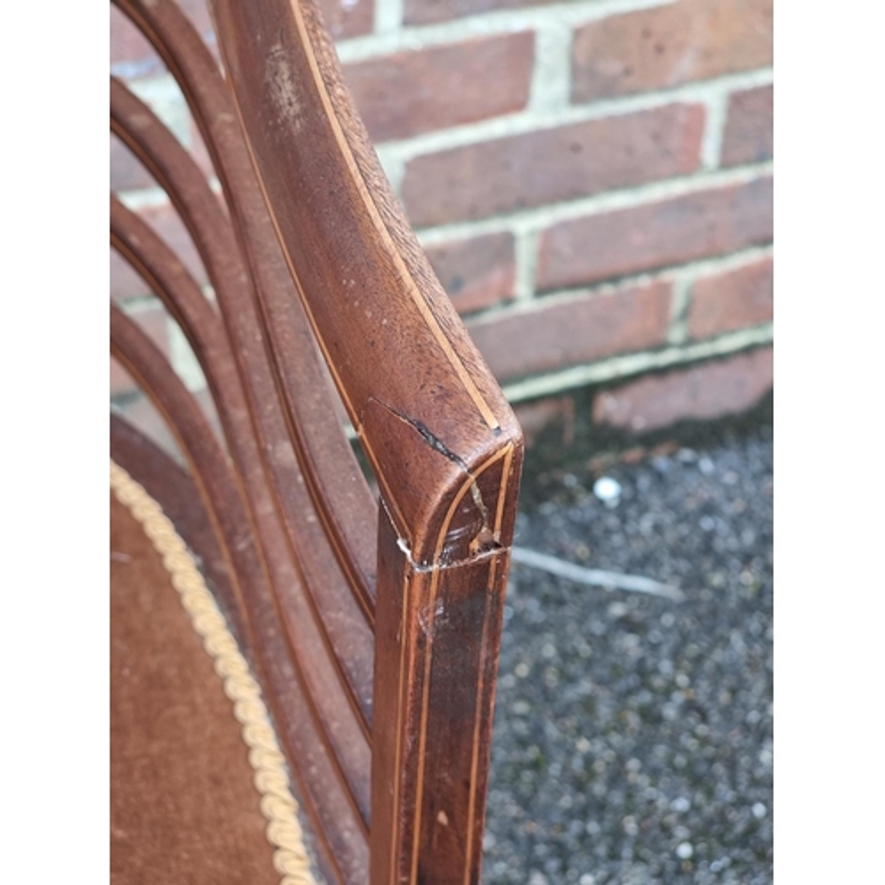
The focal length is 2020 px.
Is the small twig on gravel farther from the camera than the curved wooden slat at 271,308, or is it the other way around? Answer: the small twig on gravel
Estimate how far from the lens the red brick at 553,165 is. Measure in m. No need to be exact. Answer: roughly 1.3 meters
Determine the distance from the red brick at 553,165 to the surface at 443,705. Measure in m. No need to be exact. Answer: roughly 0.7 meters
If you measured from the camera, how much farther would the surface at 521,331 be than the surface at 443,705 (m)? No need to be exact. Answer: roughly 0.7 meters
Which of the surface at 156,701 and the surface at 510,73 is at the greater distance from the camera? Answer: the surface at 510,73
Estimate, in the real 3D scene, the distance from the surface at 156,701 to the curved wooden slat at 271,308. Measure in m. No need to be exact. Answer: roughly 0.2 meters
Tell me how far it is between the surface at 510,73 and the small twig on gravel at 595,576. Measure in m. No need to be exact. Answer: roughly 0.4 meters
